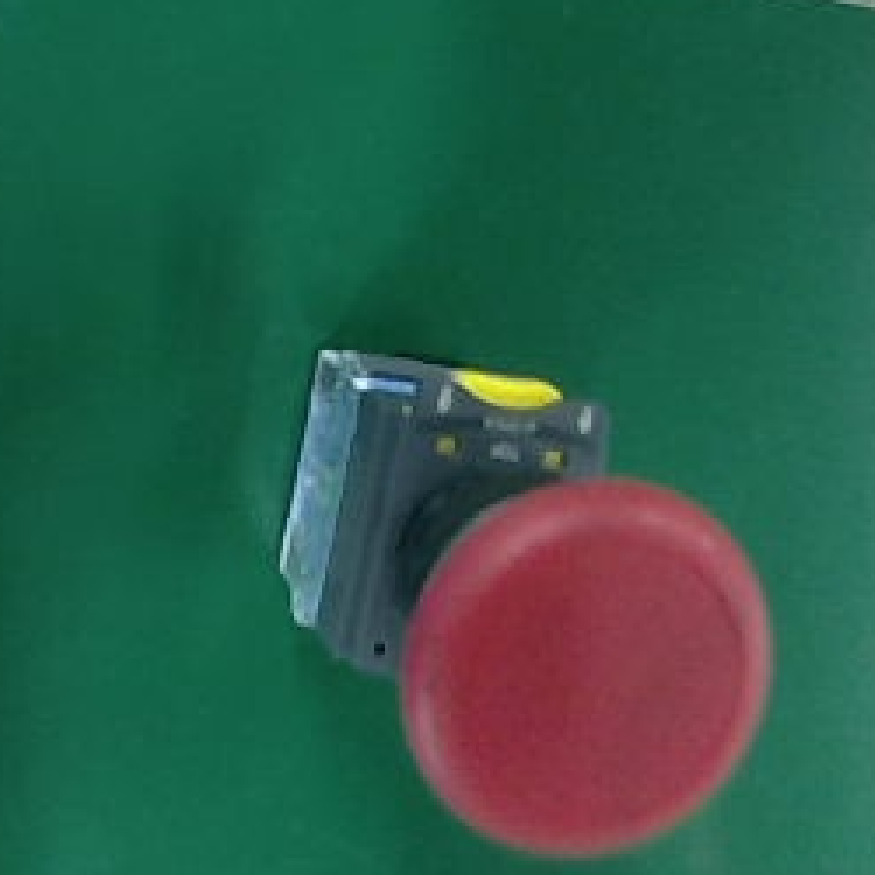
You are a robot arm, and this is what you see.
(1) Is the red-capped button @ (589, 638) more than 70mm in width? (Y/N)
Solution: N
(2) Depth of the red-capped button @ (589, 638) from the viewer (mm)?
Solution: 177mm
